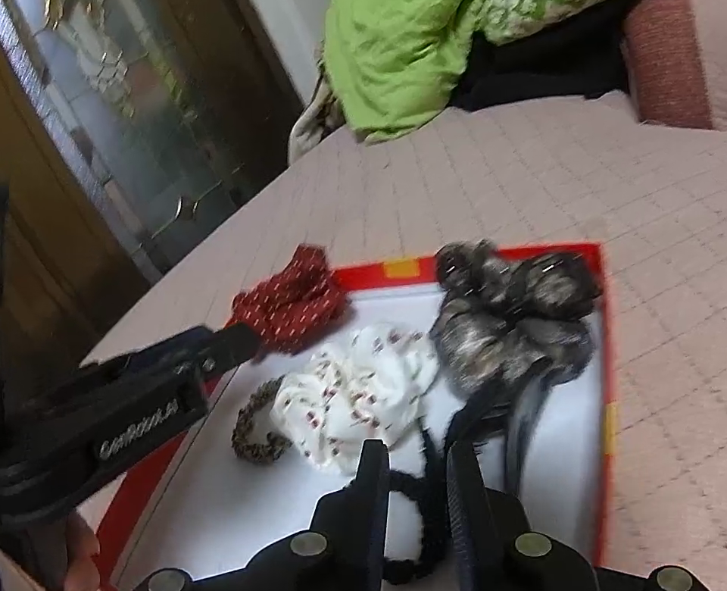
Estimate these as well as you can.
Distance between pixel (x=545, y=173) and pixel (x=371, y=436) please
Report lengths in mm. Answer: 319 millimetres
Along the viewing direction, how far away is pixel (x=545, y=173)? Report lengths in mm. Answer: 407 millimetres
How do pixel (x=109, y=509) and pixel (x=487, y=392) compare, which is closer to the camera? Answer: pixel (x=487, y=392)
Let me know the depth of pixel (x=123, y=263). Report lengths in mm. Answer: 907 millimetres
What depth would a depth sensor at the camera report for pixel (x=371, y=436)? Report lengths in mm. Answer: 204 millimetres
